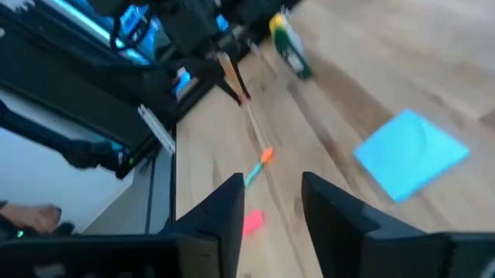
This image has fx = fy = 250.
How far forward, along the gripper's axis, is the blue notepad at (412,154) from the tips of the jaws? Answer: 13.3 cm
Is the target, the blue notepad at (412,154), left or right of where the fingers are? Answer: right
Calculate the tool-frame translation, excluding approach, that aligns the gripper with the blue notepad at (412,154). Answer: right 14.9 cm, down 4.5 cm
